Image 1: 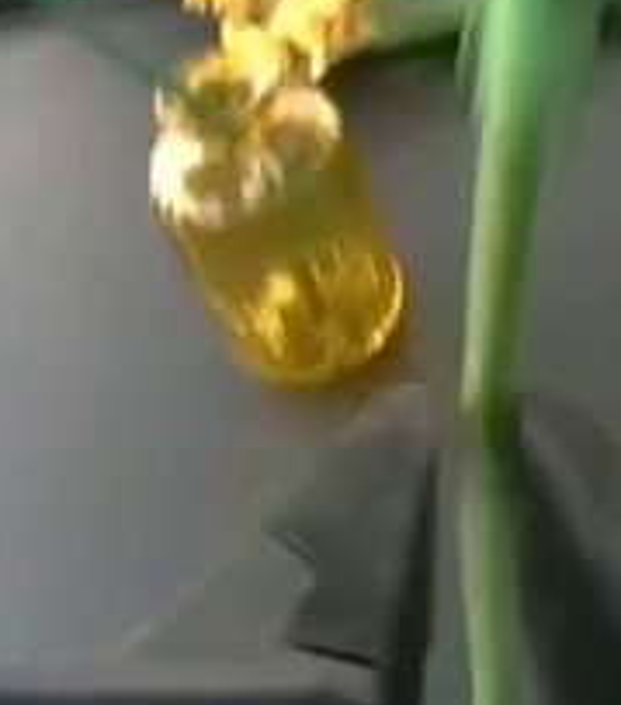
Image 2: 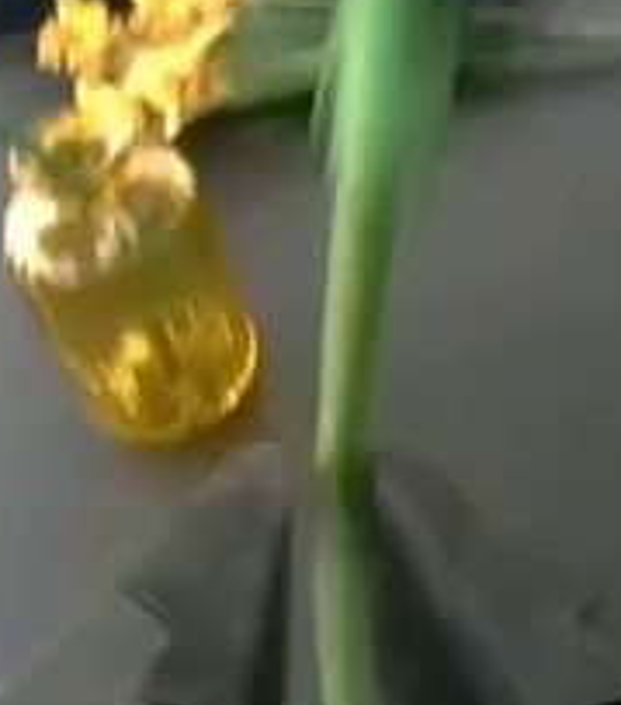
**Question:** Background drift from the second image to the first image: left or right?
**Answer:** right

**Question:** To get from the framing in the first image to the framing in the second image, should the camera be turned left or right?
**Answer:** right

